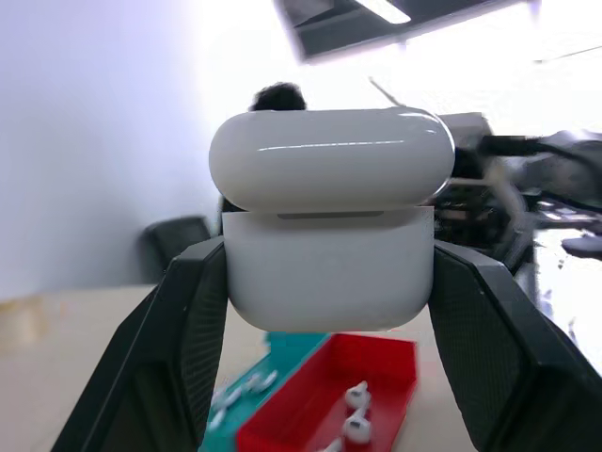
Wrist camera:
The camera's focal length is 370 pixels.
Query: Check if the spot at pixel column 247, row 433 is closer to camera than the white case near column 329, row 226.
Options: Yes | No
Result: No
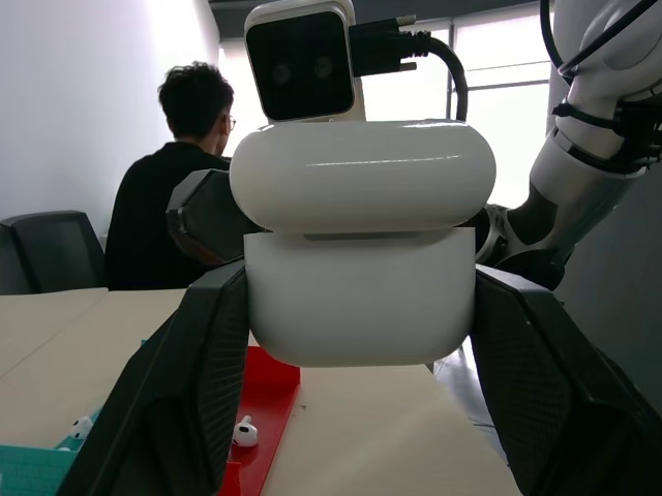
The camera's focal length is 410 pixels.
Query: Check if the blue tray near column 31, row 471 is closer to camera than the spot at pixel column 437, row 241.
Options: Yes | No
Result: No
